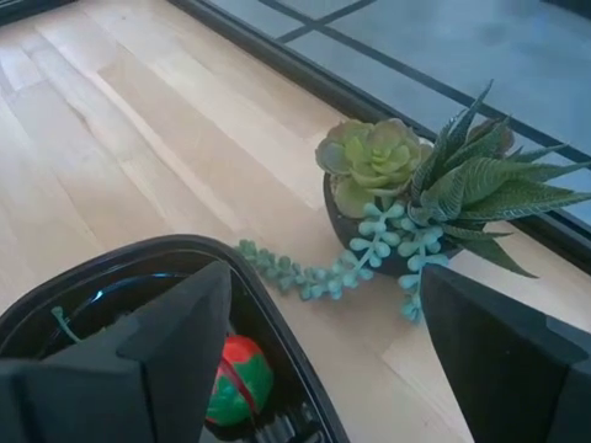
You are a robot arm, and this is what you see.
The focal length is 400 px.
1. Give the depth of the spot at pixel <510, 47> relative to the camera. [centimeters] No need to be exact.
Close to 195 centimeters.
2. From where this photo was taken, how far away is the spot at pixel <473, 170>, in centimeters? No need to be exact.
Close to 19 centimeters.
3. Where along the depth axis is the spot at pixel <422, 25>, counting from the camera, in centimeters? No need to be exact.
Depth: 210 centimeters.
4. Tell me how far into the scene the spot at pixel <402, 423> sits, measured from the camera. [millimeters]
218 millimeters from the camera.
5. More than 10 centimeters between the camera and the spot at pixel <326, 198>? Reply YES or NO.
YES
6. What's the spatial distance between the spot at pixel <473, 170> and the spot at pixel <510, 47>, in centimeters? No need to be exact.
That's roughly 217 centimeters.
